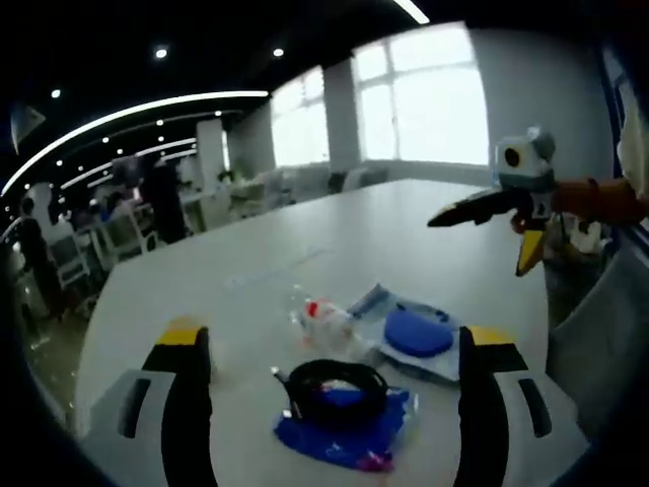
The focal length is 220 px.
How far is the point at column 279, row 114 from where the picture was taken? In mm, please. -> I'd say 3855 mm.
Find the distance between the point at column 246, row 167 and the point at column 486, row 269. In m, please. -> Just about 6.06 m.
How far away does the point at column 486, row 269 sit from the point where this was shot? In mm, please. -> Approximately 404 mm.
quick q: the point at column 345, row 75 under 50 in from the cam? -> nope
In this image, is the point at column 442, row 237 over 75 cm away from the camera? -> nope
